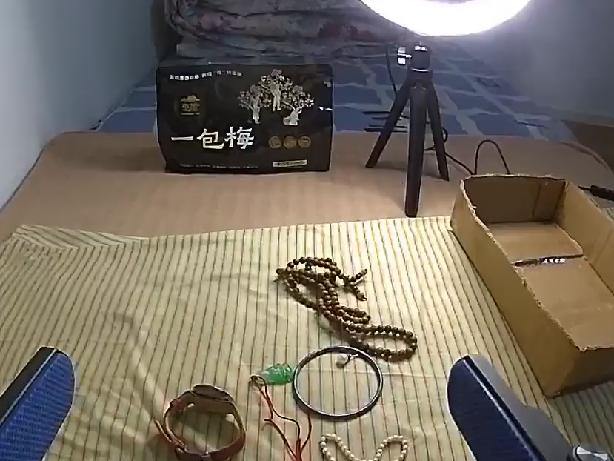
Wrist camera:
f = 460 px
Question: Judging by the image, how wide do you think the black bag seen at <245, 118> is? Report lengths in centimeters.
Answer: Around 15.4 cm

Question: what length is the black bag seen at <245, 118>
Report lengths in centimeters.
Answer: Around 23.9 cm

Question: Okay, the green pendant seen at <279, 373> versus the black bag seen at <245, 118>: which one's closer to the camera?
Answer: The green pendant

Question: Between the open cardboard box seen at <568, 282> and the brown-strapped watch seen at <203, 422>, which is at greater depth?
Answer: The open cardboard box

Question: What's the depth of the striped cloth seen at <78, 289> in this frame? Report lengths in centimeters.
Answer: Around 42.9 cm

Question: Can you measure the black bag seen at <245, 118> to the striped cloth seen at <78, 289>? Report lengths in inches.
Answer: Around 12.4 in

